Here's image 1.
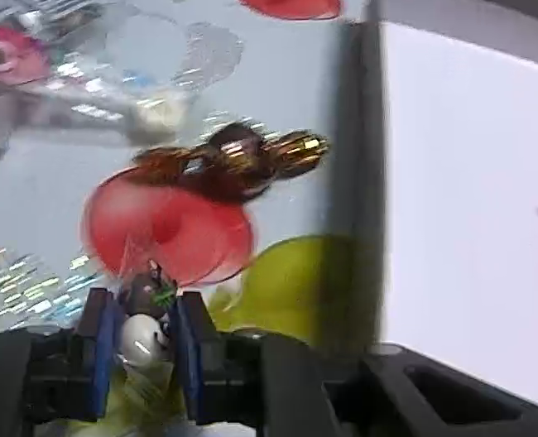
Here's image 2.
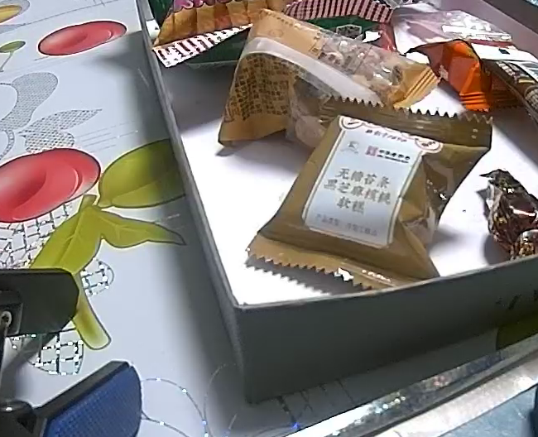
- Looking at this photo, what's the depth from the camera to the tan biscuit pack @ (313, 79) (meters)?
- Roughly 0.218 m from the viewpoint.
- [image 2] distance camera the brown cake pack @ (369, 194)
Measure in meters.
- It's about 0.179 m away.
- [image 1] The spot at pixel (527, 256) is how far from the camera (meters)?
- The depth is 0.214 m.
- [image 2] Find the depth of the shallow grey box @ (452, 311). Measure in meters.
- Roughly 0.149 m.
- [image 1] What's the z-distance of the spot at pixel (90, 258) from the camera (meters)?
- About 0.185 m from the camera.
